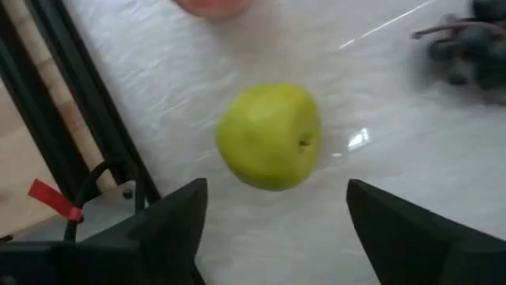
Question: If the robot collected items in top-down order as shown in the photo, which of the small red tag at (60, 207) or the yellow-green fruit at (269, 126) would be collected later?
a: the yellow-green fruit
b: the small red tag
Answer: b

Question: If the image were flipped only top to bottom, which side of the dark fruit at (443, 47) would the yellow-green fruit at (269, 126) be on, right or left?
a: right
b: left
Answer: b

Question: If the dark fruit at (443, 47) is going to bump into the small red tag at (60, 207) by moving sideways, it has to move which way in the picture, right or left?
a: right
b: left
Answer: b

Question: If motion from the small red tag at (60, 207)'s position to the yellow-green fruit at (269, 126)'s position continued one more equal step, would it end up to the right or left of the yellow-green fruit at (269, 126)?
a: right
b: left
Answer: a

